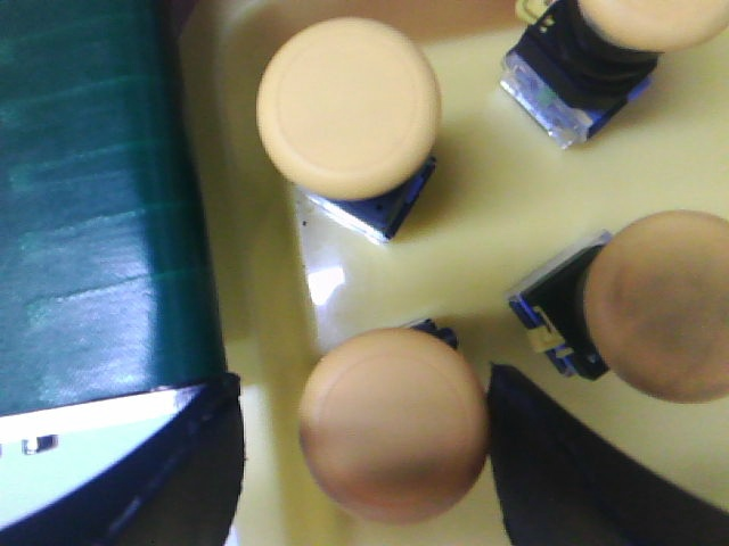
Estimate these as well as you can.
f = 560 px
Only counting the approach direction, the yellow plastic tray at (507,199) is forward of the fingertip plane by 8.9 cm.
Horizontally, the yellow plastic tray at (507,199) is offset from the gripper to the right.
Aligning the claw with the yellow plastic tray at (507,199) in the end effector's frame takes 4.6 cm to the right and 2.3 cm up.
